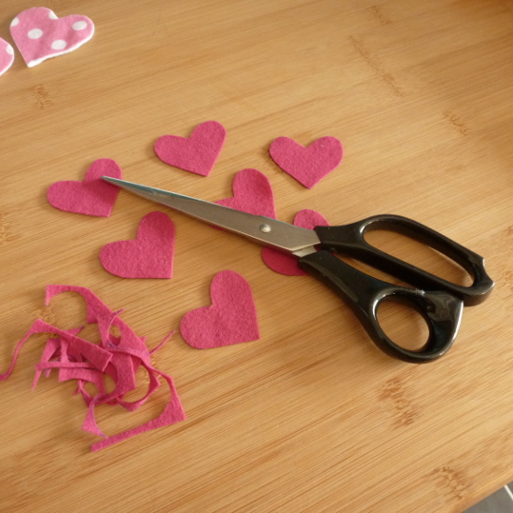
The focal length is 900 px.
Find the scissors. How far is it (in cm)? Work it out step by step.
Position in the image: (348, 277)
Opposite edges: (102, 176), (479, 302)
Span in pixels = √((479 - 102)² + (302 - 176)²) = 397 px
Real span ≈ 20.9 cm
Distance from the camera = focal length · real span / span in pixels = 900 · 20.9 / 397 = 47.4 cm
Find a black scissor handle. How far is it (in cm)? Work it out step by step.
Position in the image: (400, 268)
Opposite edges: (316, 227), (492, 283)
Span in pixels = √((492 - 316)² + (283 - 227)²) = 185 px
Real span ≈ 9.8 cm
Distance from the camera = focal length · real span / span in pixels = 900 · 9.8 / 185 = 47.7 cm
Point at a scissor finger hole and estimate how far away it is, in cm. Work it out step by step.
Position in the image: (403, 324)
Opposite edges: (380, 302), (424, 345)
Span in pixels = √((424 - 380)² + (345 - 302)²) = 62 px
Real span ≈ 3.2 cm
Distance from the camera = focal length · real span / span in pixels = 900 · 3.2 / 62 = 46.5 cm
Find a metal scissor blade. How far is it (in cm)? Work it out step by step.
Position in the image: (230, 219)
Opposite edges: (102, 176), (318, 243)
Span in pixels = √((318 - 102)² + (243 - 176)²) = 226 px
Real span ≈ 12.3 cm
Distance from the camera = focal length · real span / span in pixels = 900 · 12.3 / 226 = 49.0 cm
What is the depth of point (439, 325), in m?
0.452
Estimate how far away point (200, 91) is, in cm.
55.3
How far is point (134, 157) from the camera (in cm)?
52.3
